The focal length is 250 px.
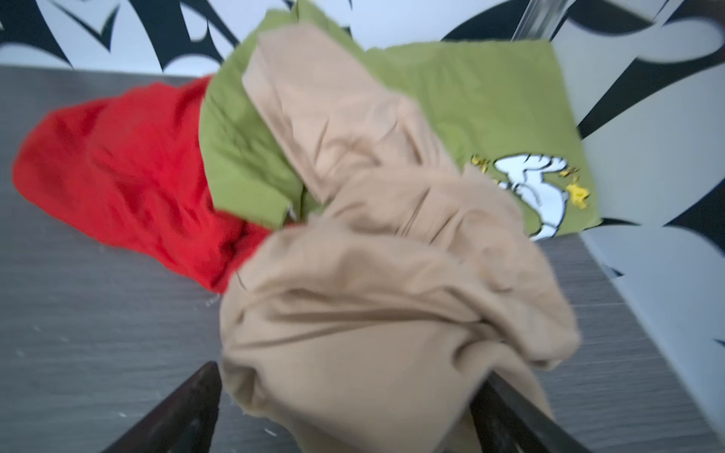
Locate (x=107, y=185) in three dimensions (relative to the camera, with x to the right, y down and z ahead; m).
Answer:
(-0.187, -0.032, 0.199)

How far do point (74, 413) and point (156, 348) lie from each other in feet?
0.15

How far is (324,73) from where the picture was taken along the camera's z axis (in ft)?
0.60

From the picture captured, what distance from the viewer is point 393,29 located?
366mm

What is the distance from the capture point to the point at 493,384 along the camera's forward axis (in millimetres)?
80

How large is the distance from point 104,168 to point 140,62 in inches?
10.45

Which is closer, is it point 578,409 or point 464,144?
point 578,409

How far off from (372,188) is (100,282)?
20.6 cm

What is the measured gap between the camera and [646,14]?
25.1 centimetres

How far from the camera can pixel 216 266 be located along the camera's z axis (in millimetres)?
173

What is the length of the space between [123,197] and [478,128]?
1.121 ft

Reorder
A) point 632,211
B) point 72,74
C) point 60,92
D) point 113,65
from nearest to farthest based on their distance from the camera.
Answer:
point 632,211, point 60,92, point 72,74, point 113,65

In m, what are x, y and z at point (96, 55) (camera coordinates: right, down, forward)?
(-0.358, -0.233, 0.363)

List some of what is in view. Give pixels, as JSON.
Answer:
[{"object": "tan-beige cloth", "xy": [353, 313]}]

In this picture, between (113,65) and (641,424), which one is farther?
(113,65)

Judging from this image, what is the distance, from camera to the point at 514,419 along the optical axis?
0.232 ft

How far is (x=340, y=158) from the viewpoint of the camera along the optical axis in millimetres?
168

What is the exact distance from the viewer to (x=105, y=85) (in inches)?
12.85
